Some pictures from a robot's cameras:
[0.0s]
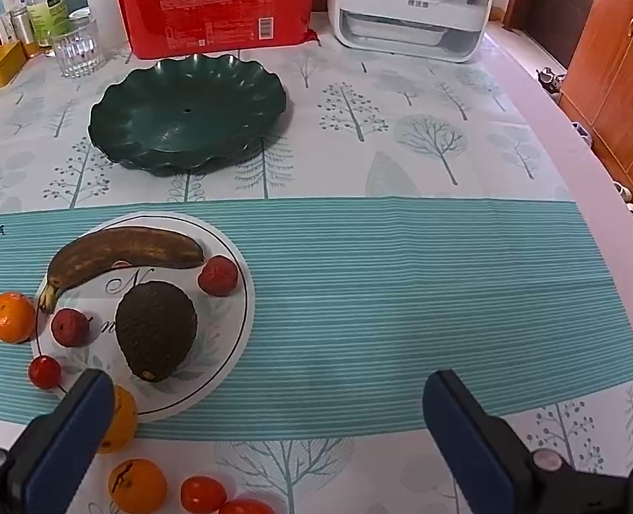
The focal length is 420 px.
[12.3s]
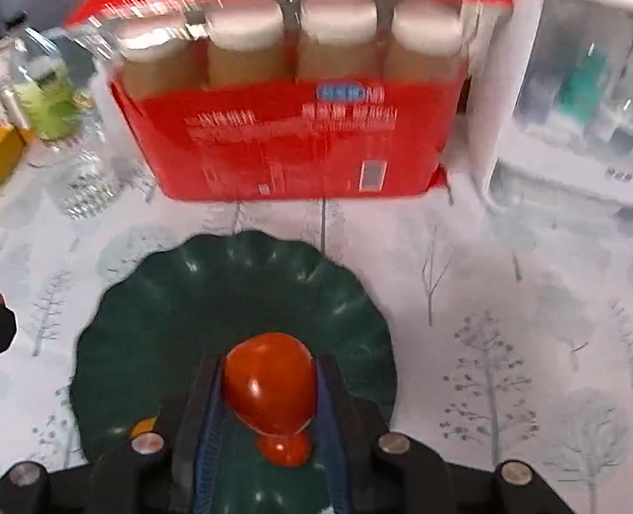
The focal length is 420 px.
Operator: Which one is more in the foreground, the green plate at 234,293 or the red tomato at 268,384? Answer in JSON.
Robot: {"result": "red tomato"}
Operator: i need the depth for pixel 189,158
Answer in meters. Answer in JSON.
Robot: {"result_m": 0.337}
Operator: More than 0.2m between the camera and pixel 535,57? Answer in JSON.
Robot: {"result": true}
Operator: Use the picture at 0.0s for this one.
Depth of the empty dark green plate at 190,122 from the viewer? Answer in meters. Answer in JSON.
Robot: {"result_m": 0.455}
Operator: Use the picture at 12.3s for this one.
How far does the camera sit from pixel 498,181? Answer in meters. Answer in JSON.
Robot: {"result_m": 0.367}
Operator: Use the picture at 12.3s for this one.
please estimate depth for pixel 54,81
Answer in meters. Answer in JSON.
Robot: {"result_m": 0.390}
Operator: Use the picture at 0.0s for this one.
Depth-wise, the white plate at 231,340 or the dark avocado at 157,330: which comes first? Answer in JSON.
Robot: {"result": "dark avocado"}
